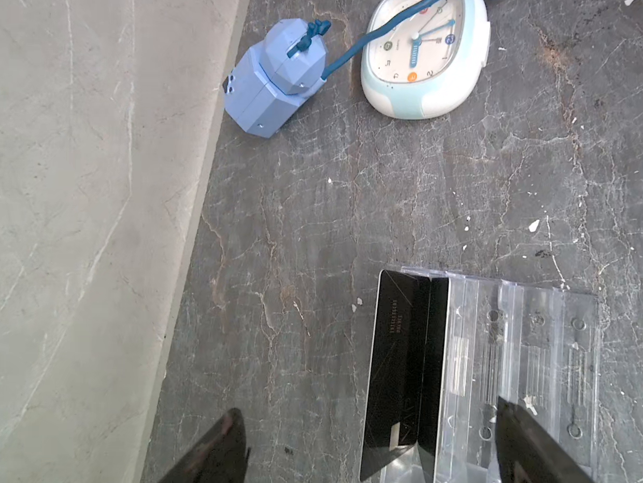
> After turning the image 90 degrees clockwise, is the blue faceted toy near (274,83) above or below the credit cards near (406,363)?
Above
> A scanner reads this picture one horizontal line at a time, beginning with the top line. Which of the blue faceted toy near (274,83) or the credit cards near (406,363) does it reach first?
The blue faceted toy
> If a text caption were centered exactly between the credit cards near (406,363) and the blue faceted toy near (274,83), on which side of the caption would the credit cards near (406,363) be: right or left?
Right
